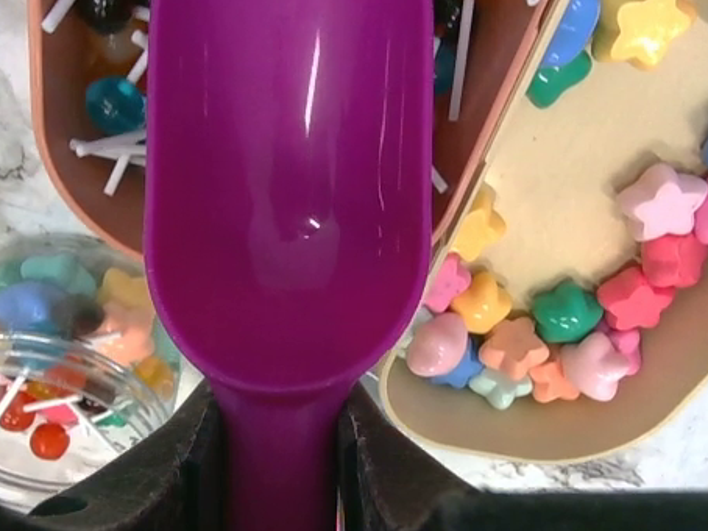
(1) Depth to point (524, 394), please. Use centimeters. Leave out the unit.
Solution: 23.3
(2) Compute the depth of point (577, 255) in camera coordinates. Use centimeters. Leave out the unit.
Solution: 21.3
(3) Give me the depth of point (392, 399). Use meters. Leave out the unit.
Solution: 0.205
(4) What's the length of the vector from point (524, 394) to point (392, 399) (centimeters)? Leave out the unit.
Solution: 5.9
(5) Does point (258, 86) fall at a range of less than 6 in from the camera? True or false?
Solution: true
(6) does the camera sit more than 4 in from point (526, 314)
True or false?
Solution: true
